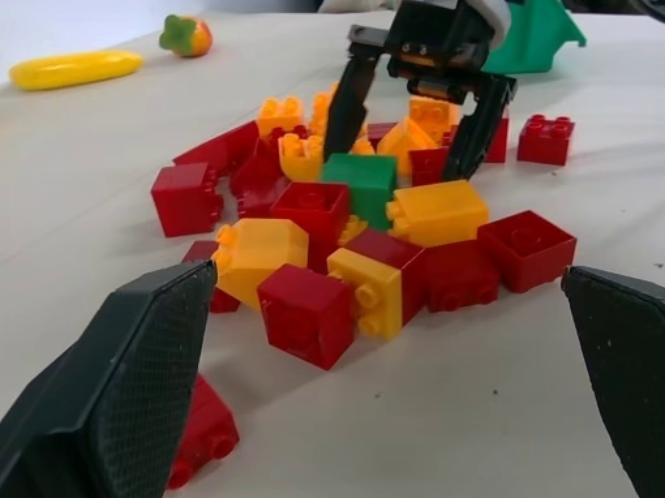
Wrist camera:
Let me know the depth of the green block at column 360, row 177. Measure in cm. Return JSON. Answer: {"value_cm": 26.5}
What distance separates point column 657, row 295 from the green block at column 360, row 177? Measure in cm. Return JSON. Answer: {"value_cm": 19.8}
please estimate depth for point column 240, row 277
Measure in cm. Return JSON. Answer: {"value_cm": 21.5}
